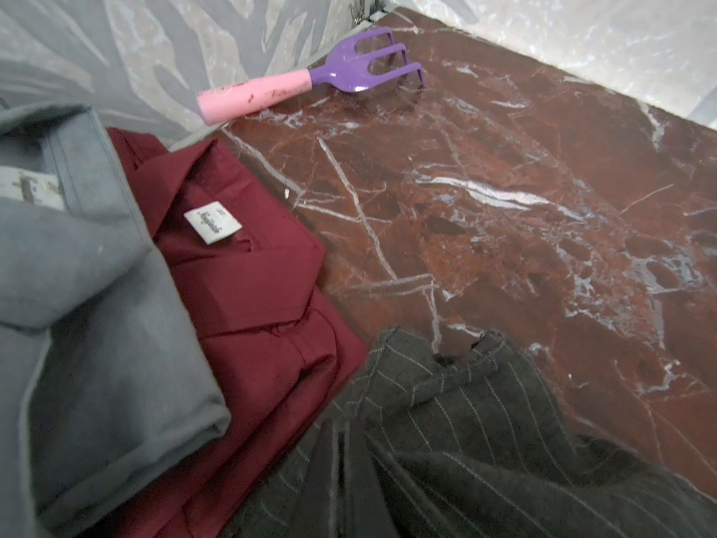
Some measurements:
<question>Given 8.4 in, is the folded mid-grey shirt near x=32, y=326 nearer the camera than that? (Y/N)</question>
<answer>Y</answer>
<question>Given 3 in, is the dark red shirt near x=250, y=288 nearer the camera than that? (Y/N)</question>
<answer>N</answer>
<question>Given 20 in, is pixel x=628, y=311 nearer the camera than that? (Y/N)</question>
<answer>Y</answer>
<question>Given 10 in, is pixel x=561, y=295 nearer the camera than that? (Y/N)</question>
<answer>Y</answer>
<question>Given 10 in, is pixel x=99, y=330 nearer the camera than that? (Y/N)</question>
<answer>Y</answer>
<question>Given 20 in, is pixel x=637, y=299 nearer the camera than that? (Y/N)</question>
<answer>Y</answer>
<question>Tell me the distance from the camera to pixel x=701, y=67. Give it in inches.</question>
<answer>11.3</answer>
<question>How far from the camera would you say pixel x=581, y=345 is? Give it in inches.</question>
<answer>7.3</answer>
